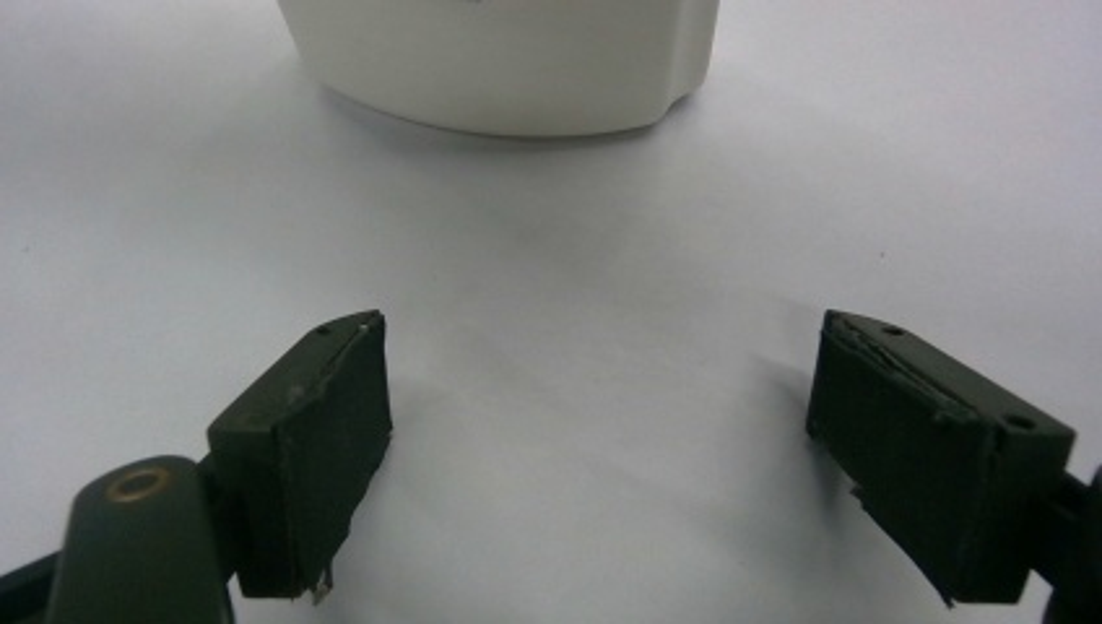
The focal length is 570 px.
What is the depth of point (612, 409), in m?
0.106
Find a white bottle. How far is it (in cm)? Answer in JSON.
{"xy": [521, 68], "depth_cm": 11.5}
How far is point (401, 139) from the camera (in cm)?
13.5
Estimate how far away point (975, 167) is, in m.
0.130
